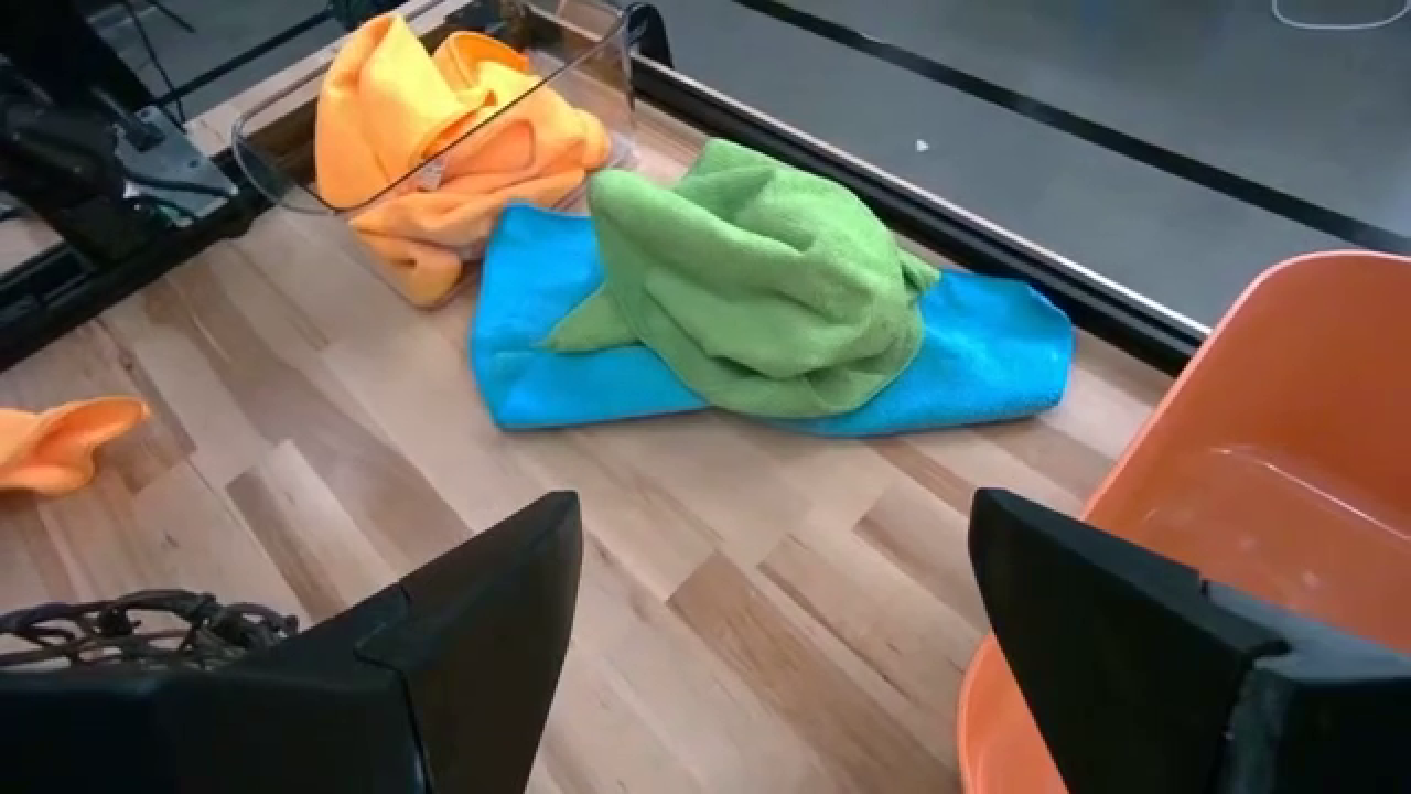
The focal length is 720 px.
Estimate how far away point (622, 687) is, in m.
0.337
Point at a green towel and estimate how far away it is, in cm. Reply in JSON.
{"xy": [766, 285], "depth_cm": 36.4}
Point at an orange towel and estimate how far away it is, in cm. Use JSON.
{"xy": [51, 440], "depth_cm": 41.6}
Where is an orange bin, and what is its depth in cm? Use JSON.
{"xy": [1257, 486], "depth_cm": 34.7}
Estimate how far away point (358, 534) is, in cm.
39.8
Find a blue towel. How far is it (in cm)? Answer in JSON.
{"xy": [986, 373], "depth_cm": 39.3}
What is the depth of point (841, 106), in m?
1.992
